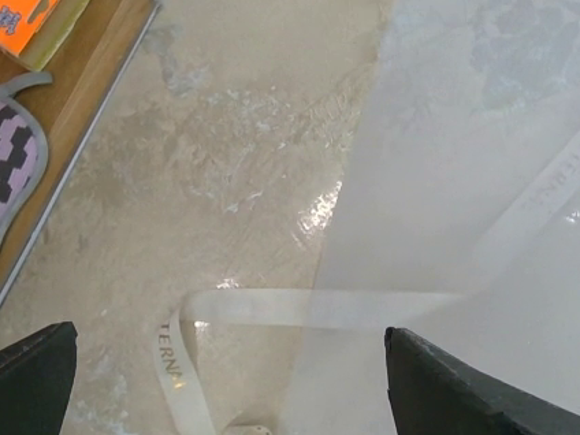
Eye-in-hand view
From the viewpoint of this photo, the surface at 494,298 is 35 centimetres away.
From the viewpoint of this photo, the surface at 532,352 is 34 centimetres away.
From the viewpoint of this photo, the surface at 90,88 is 37 centimetres away.
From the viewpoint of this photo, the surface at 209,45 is 38 centimetres away.
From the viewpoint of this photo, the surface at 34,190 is 36 centimetres away.
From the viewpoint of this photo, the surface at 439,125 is 37 centimetres away.
